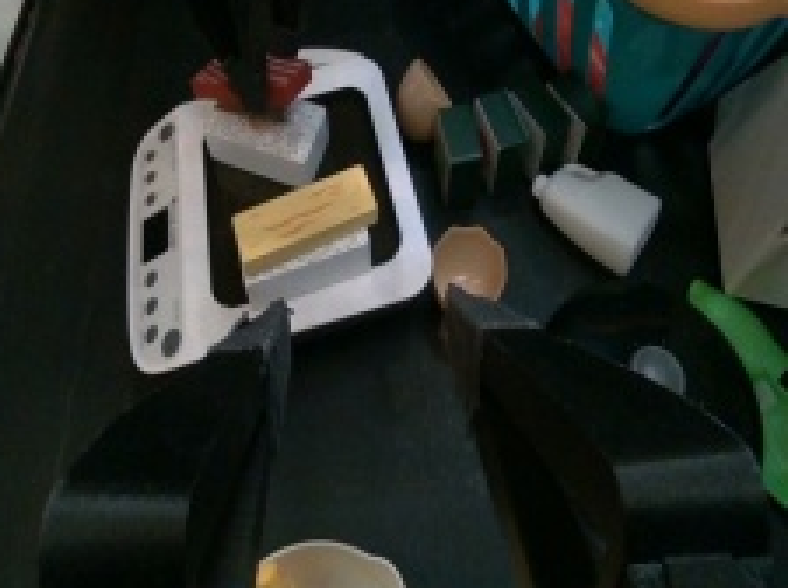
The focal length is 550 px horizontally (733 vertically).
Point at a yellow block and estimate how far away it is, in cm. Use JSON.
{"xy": [302, 218], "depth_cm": 29.6}
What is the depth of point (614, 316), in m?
0.312
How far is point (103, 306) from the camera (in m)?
0.356
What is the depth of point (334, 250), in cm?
29.9
